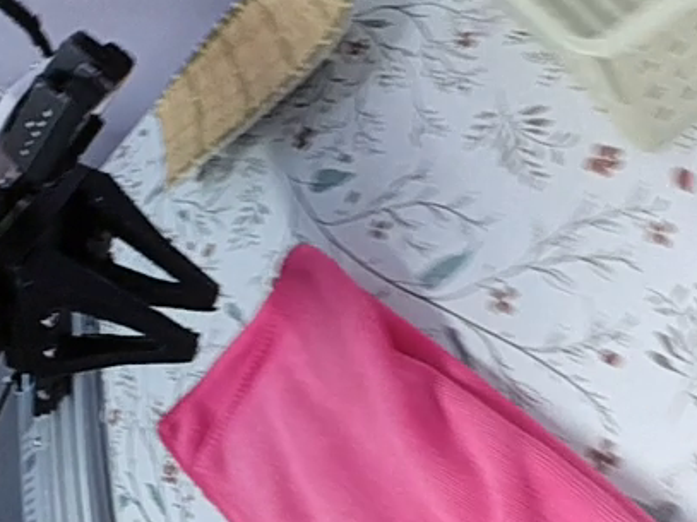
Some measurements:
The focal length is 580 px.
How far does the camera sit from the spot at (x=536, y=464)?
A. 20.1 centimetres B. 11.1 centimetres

A

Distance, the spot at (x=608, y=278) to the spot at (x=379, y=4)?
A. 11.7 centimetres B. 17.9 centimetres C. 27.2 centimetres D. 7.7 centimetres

C

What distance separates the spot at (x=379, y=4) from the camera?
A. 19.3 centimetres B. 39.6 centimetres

B

